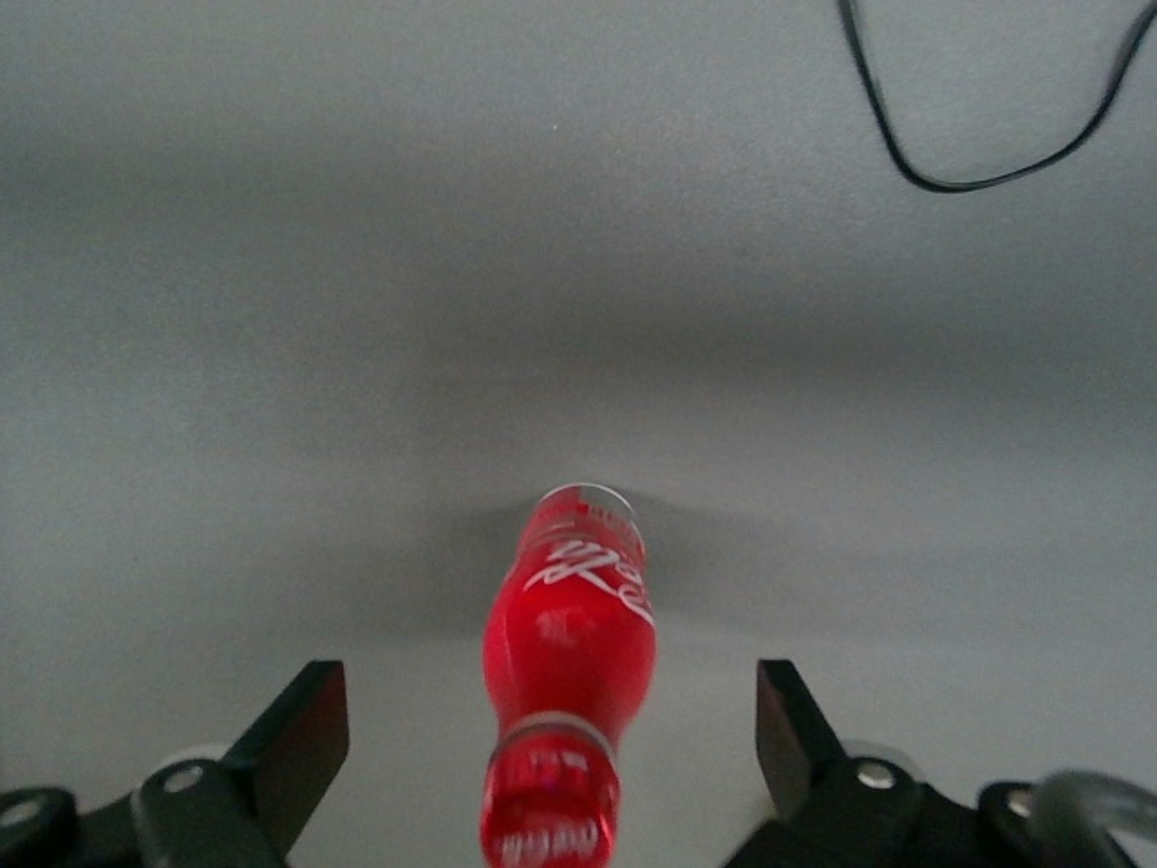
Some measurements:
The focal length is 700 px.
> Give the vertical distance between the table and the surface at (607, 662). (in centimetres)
about 13.1 cm
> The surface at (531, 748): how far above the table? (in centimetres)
about 16.6 cm
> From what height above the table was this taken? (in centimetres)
about 29.8 cm
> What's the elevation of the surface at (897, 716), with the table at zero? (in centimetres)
about 0.0 cm
